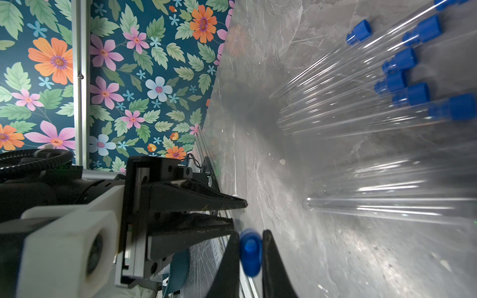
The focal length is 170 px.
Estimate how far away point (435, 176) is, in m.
0.121
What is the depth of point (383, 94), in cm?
15.5
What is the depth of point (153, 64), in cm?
58.9
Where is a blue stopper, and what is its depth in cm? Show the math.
Pixel: (426, 31)
Edge pixels: (417, 24), (426, 41)
Span in pixels = √((426 − 417)² + (41 − 24)²) = 19 px
Real span ≈ 1.4 cm
Depth = focal length × real span ÷ span in pixels = 170 × 1.4 ÷ 19 = 12.5 cm
